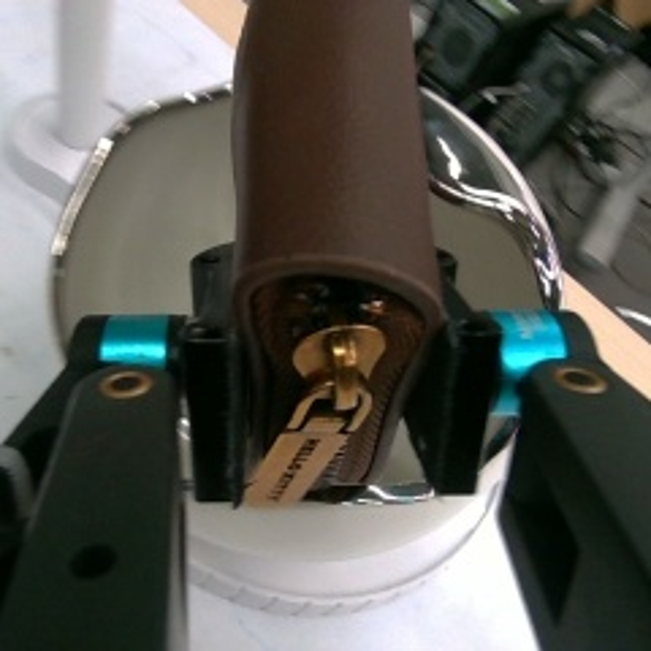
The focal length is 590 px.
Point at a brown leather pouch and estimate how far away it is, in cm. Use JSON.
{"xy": [337, 269], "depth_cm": 8.4}
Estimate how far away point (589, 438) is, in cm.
6.6
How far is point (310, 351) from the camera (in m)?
0.09
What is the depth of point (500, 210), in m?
0.14
